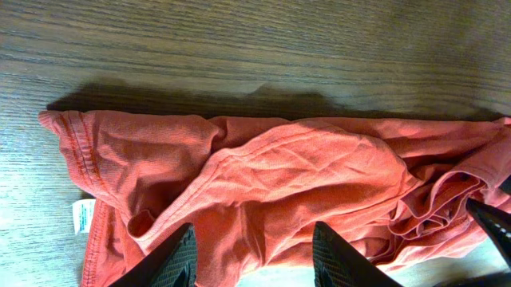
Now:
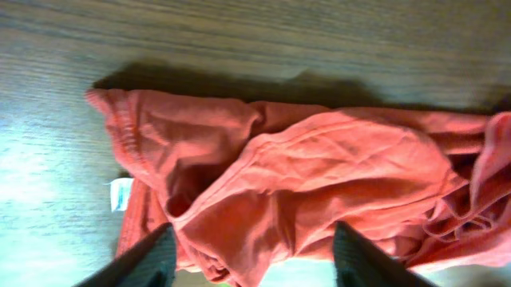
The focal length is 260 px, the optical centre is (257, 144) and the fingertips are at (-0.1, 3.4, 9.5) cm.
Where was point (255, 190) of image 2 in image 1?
[222, 203]
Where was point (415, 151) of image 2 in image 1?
[372, 157]
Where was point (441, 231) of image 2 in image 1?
[404, 230]
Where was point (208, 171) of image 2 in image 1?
[170, 188]
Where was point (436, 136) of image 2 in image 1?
[391, 142]
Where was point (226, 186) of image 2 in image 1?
[189, 201]
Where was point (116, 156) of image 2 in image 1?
[73, 179]
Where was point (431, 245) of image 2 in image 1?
[397, 244]
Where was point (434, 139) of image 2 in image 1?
[389, 144]
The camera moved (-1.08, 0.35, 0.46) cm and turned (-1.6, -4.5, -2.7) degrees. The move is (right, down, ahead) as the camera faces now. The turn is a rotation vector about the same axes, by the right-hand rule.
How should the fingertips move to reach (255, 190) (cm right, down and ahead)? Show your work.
In image 1: (222, 203)
Lens distortion: small
With the camera's turn undone = (222, 203) rotated by (1.6, 4.5, 2.7) degrees = (240, 194)
Disparity in x = 240 − 255 = -15 px
Pixels from centre = 240 − 257 = -17 px
Depth = (focal length × move right − pixels from centre × move ahead) ÷ disparity = (260 × (-1.08) − (-17) × 0.46) ÷ (-15) = (-280.8 − (-7.82)) ÷ (-15) = -272.98 ÷ (-15) = 18.2 cm
Right of the camera = (x − centre x) × depth ÷ focal length = (255 − 257) × 18.2 ÷ 260 = -0.1 cm
Down from the camera = (y − centre y) × depth ÷ focal length = (190 − 144) × 18.2 ÷ 260 = 3.2 cm
From the fingertips = (right, down, depth) − fingertips = (-0.1, 3.2, 18.2) − (-0.1, 3.4, 9.5) = (0.0, -0.2, 8.7) cm
Would closing now pinch that exact spot? no
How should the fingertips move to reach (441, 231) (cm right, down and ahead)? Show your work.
In image 1: (404, 230)
Lens distortion: small
With the camera's turn undone = (404, 230) rotated by (1.6, 4.5, 2.7) degrees = (426, 234)
Disparity in x = 426 − 441 = -15 px
Pixels from centre = 426 − 257 = 169 px
Depth = (focal length × move right − pixels from centre × move ahead) ÷ disparity = (260 × (-1.08) − 169 × 0.46) ÷ (-15) = (-280.8 − 77.74) ÷ (-15) = -358.54 ÷ (-15) = 23.9 cm
Right of the camera ≈ 17.2 cm
Down from the camera ≈ 8.2 cm
From the fingertips = (right, down, depth) − fingertips = (17.2, 8.2, 23.9) − (-0.1, 3.4, 9.5) = (17.3, 4.8, 14.4) cm
Would closing now pinch that exact spot? no
